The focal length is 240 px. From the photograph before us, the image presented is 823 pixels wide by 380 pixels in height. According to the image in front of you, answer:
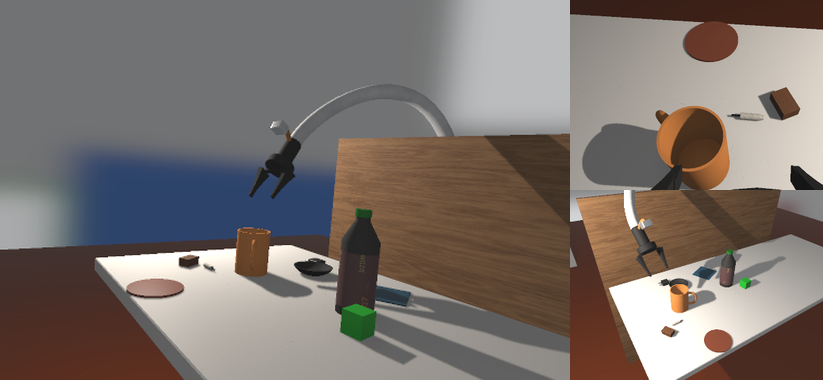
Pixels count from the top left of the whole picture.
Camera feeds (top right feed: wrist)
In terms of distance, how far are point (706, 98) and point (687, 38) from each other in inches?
5.69

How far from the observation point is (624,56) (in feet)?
1.60

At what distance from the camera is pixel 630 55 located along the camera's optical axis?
0.49m

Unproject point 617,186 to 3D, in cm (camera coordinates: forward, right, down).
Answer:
(35.1, -11.1, 12.9)

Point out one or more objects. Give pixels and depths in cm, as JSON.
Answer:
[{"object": "coaster", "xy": [711, 41], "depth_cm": 46.8}, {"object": "mug", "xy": [694, 145], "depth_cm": 36.0}, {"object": "block", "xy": [784, 103], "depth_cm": 35.7}, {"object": "plug", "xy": [749, 116], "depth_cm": 36.4}]

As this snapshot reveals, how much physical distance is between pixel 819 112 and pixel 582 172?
36.7cm

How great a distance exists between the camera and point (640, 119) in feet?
1.33

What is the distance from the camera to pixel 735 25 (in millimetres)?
488

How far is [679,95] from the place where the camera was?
417mm

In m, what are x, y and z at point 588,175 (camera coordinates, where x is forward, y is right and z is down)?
(0.367, -0.157, 0.118)

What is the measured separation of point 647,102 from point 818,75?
0.29 metres

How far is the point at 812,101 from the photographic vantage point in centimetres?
37.1

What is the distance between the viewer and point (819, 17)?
5.560 feet

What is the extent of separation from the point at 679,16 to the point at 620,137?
1.67 m

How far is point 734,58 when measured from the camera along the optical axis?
1.454 ft
